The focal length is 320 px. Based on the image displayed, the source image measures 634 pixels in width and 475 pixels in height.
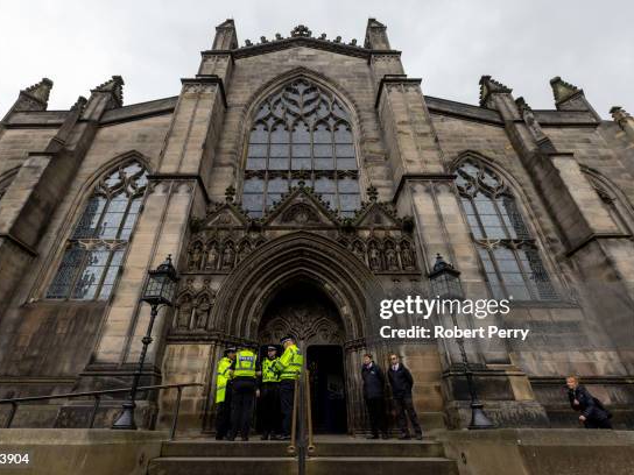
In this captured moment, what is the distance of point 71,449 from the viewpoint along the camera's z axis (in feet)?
11.0

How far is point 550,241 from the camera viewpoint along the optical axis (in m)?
10.7

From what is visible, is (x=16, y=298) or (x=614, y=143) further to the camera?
(x=614, y=143)

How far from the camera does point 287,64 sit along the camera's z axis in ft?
50.9

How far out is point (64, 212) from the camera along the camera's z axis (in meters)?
10.5

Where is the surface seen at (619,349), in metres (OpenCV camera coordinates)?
(7.61, 2.84, 8.56)

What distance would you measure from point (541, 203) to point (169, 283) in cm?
1218

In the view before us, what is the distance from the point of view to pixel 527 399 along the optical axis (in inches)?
265

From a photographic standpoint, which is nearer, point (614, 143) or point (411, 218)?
point (411, 218)

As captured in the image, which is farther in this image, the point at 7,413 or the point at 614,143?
the point at 614,143

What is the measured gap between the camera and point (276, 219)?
9.30 m

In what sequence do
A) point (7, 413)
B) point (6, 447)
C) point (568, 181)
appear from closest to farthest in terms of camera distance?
point (6, 447)
point (7, 413)
point (568, 181)

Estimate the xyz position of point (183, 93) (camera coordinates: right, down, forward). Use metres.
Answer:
(-5.08, -5.45, 12.03)

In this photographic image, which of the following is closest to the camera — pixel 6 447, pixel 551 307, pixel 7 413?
pixel 6 447

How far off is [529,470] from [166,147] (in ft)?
37.1

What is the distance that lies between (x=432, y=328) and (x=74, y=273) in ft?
33.7

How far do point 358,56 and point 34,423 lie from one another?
1807cm

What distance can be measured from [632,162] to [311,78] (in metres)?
13.6

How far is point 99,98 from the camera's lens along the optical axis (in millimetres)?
14039

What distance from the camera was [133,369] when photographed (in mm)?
6392

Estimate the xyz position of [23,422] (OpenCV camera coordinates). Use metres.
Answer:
(-6.80, 4.28, 7.18)

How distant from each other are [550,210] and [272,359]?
10.6m

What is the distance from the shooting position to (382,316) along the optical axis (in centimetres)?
781
